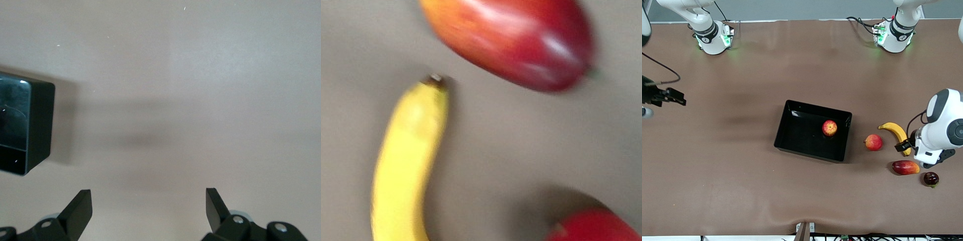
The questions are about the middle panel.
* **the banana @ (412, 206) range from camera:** 273 mm
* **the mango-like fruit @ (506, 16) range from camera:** 212 mm
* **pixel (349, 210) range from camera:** 319 mm
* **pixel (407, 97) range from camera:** 260 mm
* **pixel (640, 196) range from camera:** 288 mm
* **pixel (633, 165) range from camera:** 283 mm
